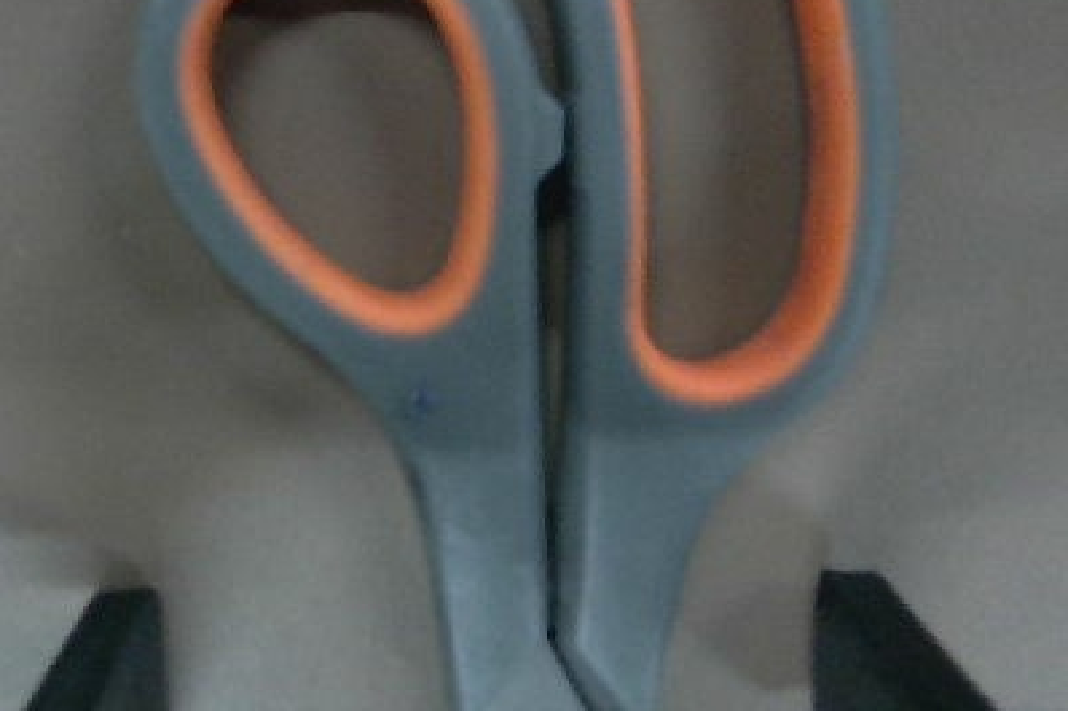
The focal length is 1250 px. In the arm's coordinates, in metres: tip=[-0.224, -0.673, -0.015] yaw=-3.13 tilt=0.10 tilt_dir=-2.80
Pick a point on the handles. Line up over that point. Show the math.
Handles: at (497, 551)
Going straight down, the gripper lands at: (480, 623)
Error right in the image ≈ -0.002 m
Error up in the image ≈ 0.020 m
Image right, in the arm's axes = (cos(yaw), sin(yaw)) = (cos(-3.13), sin(-3.13)) = (-1.000, -0.012)
Image up, in the arm's axes = (-sin(yaw), cos(yaw)) = (0.012, -1.000)
Move = error right * image right + error up * image up = -0.002 * (-1.000, -0.012) + 0.020 * (0.012, -1.000) = (0.002, -0.020) m
New position = tip + move = (-0.224, -0.673) + (0.002, -0.020) = (-0.222, -0.693) m
Length of the move = sqrt(0.002^2 + (-0.020)^2) = 0.02010 m
Already lined up (within 0.02 m)? 0.02010 >= 0.02, so no
